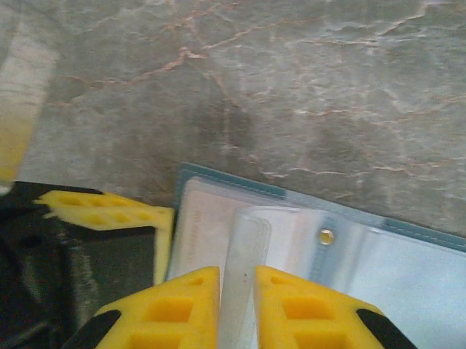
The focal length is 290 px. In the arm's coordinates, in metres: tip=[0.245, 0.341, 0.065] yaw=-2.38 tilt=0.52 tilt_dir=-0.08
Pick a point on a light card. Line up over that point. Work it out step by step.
Light card: at (204, 233)
Where the gripper would land: (269, 240)
Offset right in the picture ≈ -0.035 m
Offset up in the picture ≈ 0.000 m
Picture right, in the arm's axes = (cos(yaw), sin(yaw)) = (cos(-2.38), sin(-2.38)) = (-0.724, -0.690)
Picture up, in the arm's axes = (-sin(yaw), cos(yaw)) = (0.690, -0.724)
Move = offset right × picture right + offset up × picture up = -0.035 × (-0.724, -0.690) + 0.000 × (0.690, -0.724) = (0.025, 0.024) m
Target = tip + move = (0.245, 0.341) + (0.025, 0.024) = (0.270, 0.365) m
Distance to move = √(0.025² + 0.024²) = 0.035 m
Lined up before the move (within 0.02 m)? 0.035 ≥ 0.02, so no
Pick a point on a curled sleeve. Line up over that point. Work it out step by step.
Curled sleeve: at (237, 270)
Where the gripper would land: (269, 240)
Offset right in the picture ≈ -0.016 m
Offset up in the picture ≈ -0.015 m
Picture right, in the arm's axes = (cos(yaw), sin(yaw)) = (cos(-2.38), sin(-2.38)) = (-0.724, -0.690)
Picture up, in the arm's axes = (-sin(yaw), cos(yaw)) = (0.690, -0.724)
Move = offset right × picture right + offset up × picture up = -0.016 × (-0.724, -0.690) + (-0.015) × (0.690, -0.724) = (0.001, 0.022) m
Target = tip + move = (0.245, 0.341) + (0.001, 0.022) = (0.246, 0.363) m
Distance to move = √(0.001² + 0.022²) = 0.022 m
Lined up before the move (within 0.02 m)? 0.022 ≥ 0.02, so no
